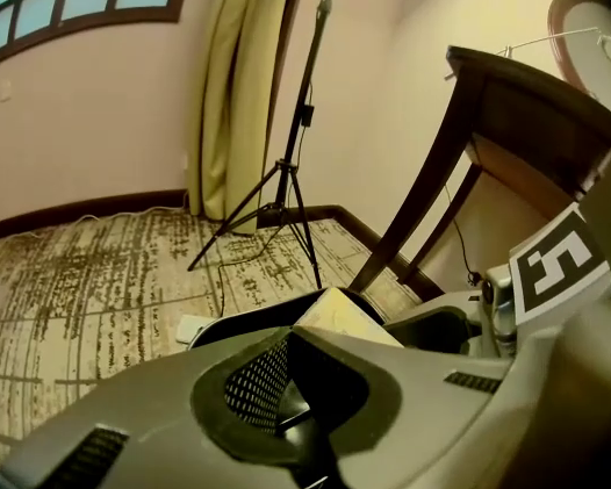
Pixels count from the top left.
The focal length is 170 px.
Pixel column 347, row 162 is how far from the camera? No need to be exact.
38 inches.
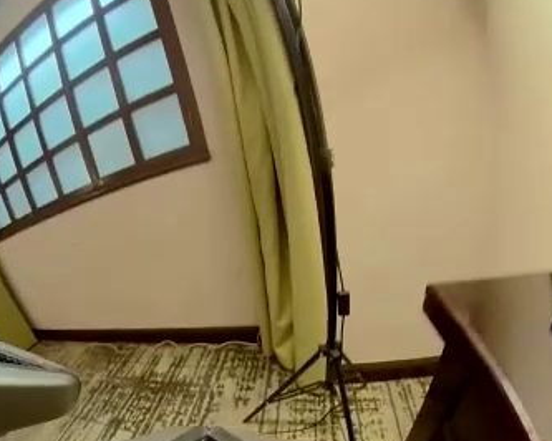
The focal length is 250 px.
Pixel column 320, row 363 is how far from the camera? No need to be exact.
32 inches.
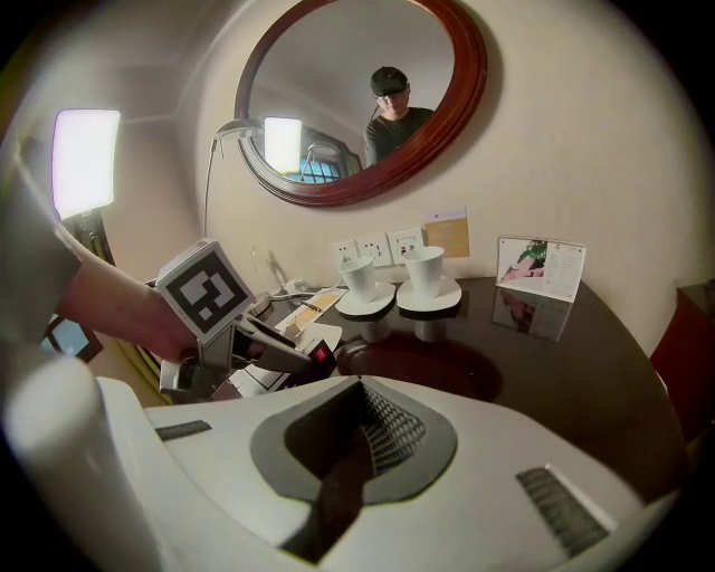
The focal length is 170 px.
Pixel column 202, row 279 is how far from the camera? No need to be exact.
4 inches.
